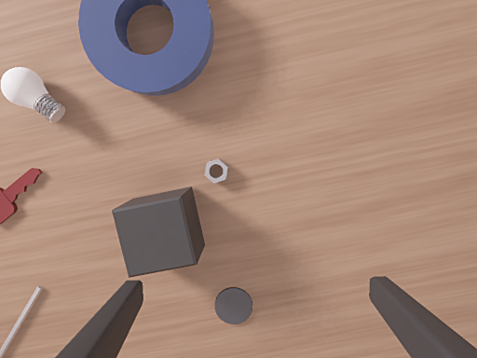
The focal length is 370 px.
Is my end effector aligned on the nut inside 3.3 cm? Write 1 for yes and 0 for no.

0

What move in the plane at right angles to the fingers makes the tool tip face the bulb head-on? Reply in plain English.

Roughly 12.3 cm to the left and 8.6 cm up.

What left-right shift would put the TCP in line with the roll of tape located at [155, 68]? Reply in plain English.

Just about 5.2 cm to the left.

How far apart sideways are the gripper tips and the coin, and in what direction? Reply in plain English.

1.0 cm to the left, approximately.

